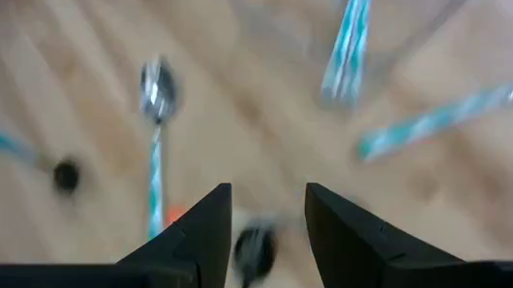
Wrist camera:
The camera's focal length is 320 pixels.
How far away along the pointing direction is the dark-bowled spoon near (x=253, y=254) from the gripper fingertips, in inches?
4.4

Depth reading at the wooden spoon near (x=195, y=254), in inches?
Wooden spoon not found

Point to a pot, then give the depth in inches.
Not in frame

